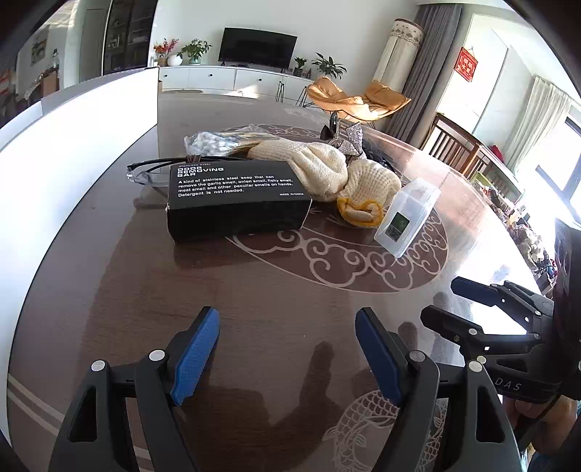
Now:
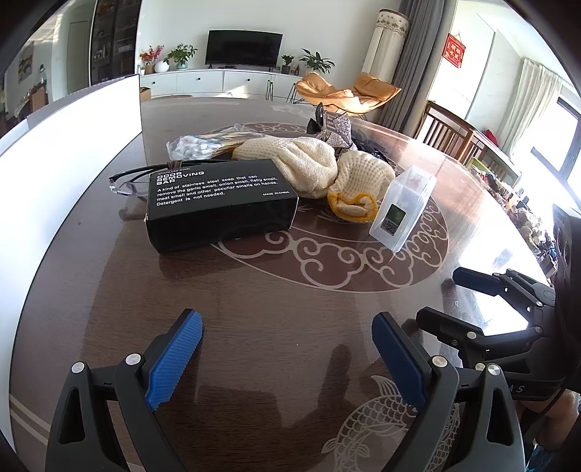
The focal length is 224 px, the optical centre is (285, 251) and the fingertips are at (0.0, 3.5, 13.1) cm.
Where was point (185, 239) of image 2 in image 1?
[202, 231]
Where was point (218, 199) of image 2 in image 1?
[238, 195]
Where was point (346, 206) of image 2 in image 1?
[354, 211]
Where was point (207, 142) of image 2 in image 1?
[225, 140]
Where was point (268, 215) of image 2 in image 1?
[281, 214]
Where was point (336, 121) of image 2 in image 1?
[349, 130]
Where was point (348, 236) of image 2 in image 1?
[354, 239]
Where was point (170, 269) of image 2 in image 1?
[185, 258]
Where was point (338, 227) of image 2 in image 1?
[345, 230]
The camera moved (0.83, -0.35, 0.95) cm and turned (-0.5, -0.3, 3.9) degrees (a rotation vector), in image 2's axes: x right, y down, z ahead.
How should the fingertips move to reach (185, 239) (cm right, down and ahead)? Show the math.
In image 1: (202, 231)
Lens distortion: too large to triangulate
Estimated depth ≈ 13.3 cm
Right of the camera ≈ -6.4 cm
Down from the camera ≈ -0.8 cm
Offset = (right, down, depth) − fingertips = (-6.4, -0.8, 13.3) − (0.0, 3.5, 13.1) = (-6.4, -4.3, 0.2) cm
Is that point where the fingertips would close? no
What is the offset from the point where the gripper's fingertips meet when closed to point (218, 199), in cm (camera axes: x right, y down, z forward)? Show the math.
In image 1: (238, 195)
Lens distortion: small
Corrected for the turn = (238, 195) rotated by (0.5, 0.3, -3.9) degrees = (235, 196)
Disparity in x = 235 − 218 = 17 px
Pixels from centre = 235 − 285 = -50 px
Depth = (focal length × move right − pixels from centre × move ahead) / disparity = (224 × 0.83 − (-50) × 0.95) / 17 = (185.92 − (-47.5)) / 17 = 233.42 / 17 = 13.7 cm
Right of the camera ≈ -4.3 cm
Down from the camera ≈ -3.4 cm
Offset = (right, down, depth) − fingertips = (-4.3, -3.4, 13.7) − (0.0, 3.5, 13.1) = (-4.3, -6.9, 0.6) cm
Is that point where the fingertips would close? no
